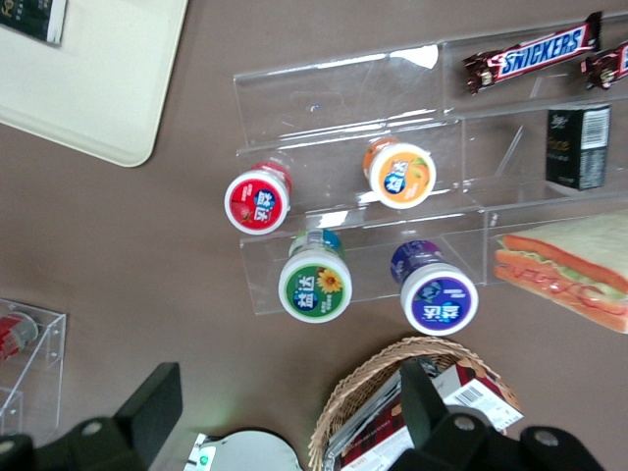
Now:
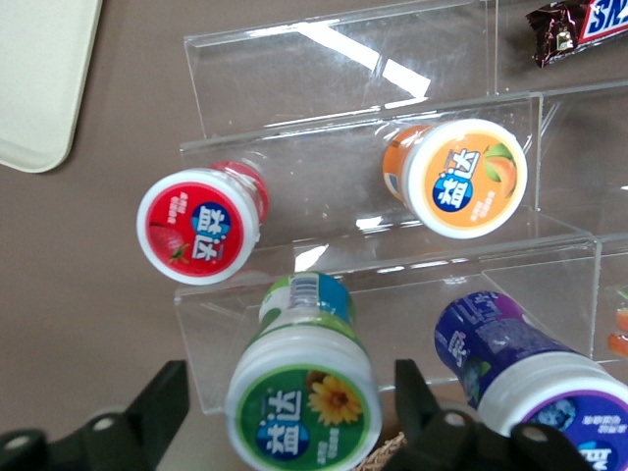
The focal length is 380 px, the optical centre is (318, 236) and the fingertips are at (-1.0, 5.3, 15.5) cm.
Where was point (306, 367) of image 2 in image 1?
[316, 265]
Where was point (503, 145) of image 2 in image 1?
[421, 158]
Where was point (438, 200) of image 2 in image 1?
[386, 188]
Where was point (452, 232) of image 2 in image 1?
[396, 205]
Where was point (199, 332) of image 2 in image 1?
[253, 264]
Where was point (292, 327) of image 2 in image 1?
[309, 249]
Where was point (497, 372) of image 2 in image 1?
[410, 273]
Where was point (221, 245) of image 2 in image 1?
[269, 212]
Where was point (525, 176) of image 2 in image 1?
[434, 174]
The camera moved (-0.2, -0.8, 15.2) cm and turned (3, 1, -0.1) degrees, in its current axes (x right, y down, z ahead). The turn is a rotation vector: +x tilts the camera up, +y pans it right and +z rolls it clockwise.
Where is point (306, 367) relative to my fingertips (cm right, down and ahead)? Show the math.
Same point in image 1: (316, 265)
Lens distortion: small
With the camera's turn undone = (316, 265) rotated by (-3, -1, 0.1) degrees = (309, 285)
Parallax in y = 285 - 367 = -82 px
Pixels from centre = 285 - 236 = 49 px
Depth = (focal length × move down - pixels from centre × move ahead) / parallax = (380 × (-0.8) - 49 × 15.2) / (-82) = (-304 - 744.8) / (-82) = -1048.8 / (-82) = 12.8 cm
Right of the camera = (x - centre x) × depth / focal length = (306 - 318) × 12.8 / 380 = -0.4 cm
Down from the camera = (y - centre y) × depth / focal length = (367 - 236) × 12.8 / 380 = 4.4 cm
Offset = (right, down, depth) - fingertips = (-0.4, 4.4, 12.8) - (-1.0, 5.3, 15.5) = (0.6, -0.9, -2.7) cm
Would closing now pinch that exact spot? maybe
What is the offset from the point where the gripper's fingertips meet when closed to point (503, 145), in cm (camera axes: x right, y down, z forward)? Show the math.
Same point in image 1: (421, 158)
Lens distortion: small
With the camera's turn undone = (421, 158) rotated by (-3, -1, 0.1) degrees = (413, 179)
Parallax in x = 413 - 503 = -90 px
Pixels from centre = 413 - 318 = 95 px
Depth = (focal length × move right - pixels from centre × move ahead) / parallax = (380 × (-0.2) - 95 × 15.2) / (-90) = (-76 - 1444) / (-90) = -1520 / (-90) = 16.9 cm
Right of the camera = (x - centre x) × depth / focal length = (503 - 318) × 16.9 / 380 = 8.2 cm
Down from the camera = (y - centre y) × depth / focal length = (145 - 236) × 16.9 / 380 = -4.0 cm
Offset = (right, down, depth) - fingertips = (8.2, -4.0, 16.9) - (-1.0, 5.3, 15.5) = (9.2, -9.3, 1.4) cm
Would closing now pinch that exact spot? no
